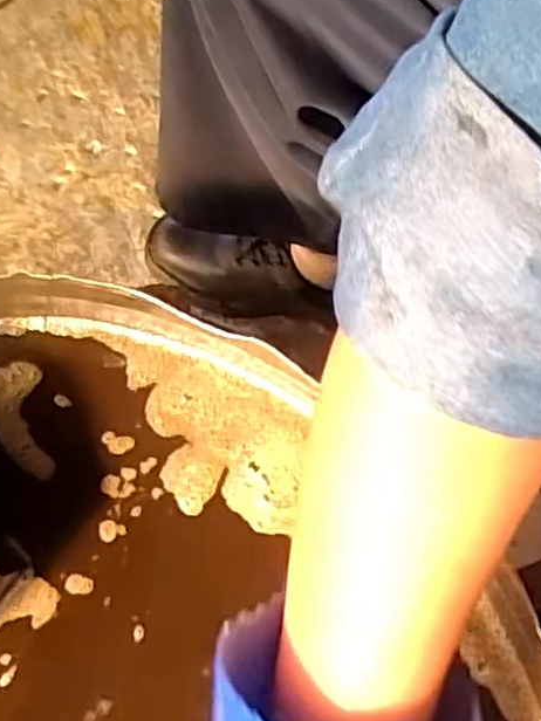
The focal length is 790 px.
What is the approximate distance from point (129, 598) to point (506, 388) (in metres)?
0.28

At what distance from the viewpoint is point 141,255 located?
77.5 centimetres

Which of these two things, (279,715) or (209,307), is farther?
(209,307)

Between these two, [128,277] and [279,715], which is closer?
[279,715]

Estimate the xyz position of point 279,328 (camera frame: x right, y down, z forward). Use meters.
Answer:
(0.008, -0.030, 0.735)

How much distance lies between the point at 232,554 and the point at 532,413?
0.807ft

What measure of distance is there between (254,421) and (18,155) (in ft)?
1.74

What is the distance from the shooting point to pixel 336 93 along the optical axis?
35.1 cm

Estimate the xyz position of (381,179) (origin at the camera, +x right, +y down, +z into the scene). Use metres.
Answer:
(0.028, -0.045, 0.193)

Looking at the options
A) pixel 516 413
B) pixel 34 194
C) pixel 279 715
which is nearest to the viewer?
pixel 516 413

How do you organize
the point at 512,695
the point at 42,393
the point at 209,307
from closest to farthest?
1. the point at 512,695
2. the point at 42,393
3. the point at 209,307

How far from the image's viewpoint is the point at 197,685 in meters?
0.40

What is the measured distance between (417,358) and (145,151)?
26.26 inches

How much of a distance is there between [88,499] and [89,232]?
1.380ft

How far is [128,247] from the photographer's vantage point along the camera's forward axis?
0.78 m

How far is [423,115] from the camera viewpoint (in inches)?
7.20

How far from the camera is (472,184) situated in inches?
6.99

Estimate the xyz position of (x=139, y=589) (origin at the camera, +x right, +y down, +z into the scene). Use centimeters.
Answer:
(-6.7, 11.7, 41.7)

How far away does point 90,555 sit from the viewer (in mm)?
421

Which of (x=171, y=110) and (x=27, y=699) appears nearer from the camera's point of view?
(x=27, y=699)

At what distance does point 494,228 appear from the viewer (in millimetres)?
177

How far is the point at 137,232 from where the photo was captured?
78.3 cm
